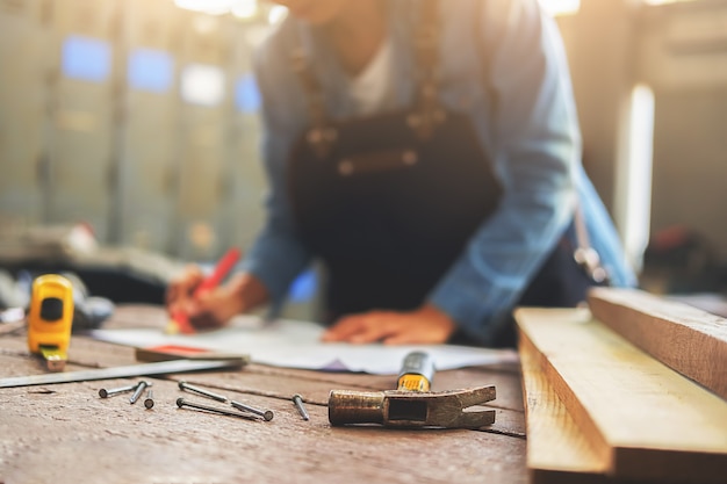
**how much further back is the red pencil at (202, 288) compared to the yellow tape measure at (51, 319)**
About 0.5 meters.

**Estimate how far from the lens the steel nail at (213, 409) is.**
About 0.8 meters.

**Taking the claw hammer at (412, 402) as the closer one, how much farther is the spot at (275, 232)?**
About 0.8 meters.

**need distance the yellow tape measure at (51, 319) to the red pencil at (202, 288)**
About 0.5 meters.

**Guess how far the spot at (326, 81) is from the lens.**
About 1.4 meters.

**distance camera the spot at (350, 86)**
About 1.4 meters.

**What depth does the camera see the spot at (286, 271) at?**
About 1.6 meters.

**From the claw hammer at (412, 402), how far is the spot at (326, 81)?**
About 0.7 meters.

